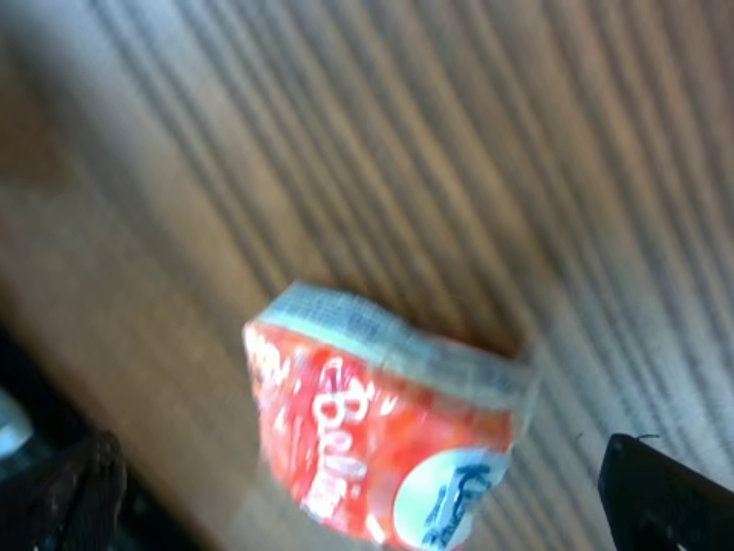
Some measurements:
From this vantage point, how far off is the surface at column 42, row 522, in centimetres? 7.1cm
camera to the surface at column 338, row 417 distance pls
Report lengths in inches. 4.4in
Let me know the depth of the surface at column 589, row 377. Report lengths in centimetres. 12.9cm
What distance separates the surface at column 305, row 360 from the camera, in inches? 4.5in
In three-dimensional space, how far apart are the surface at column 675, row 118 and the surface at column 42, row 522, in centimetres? 13.2cm
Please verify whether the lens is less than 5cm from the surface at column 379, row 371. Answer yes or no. No
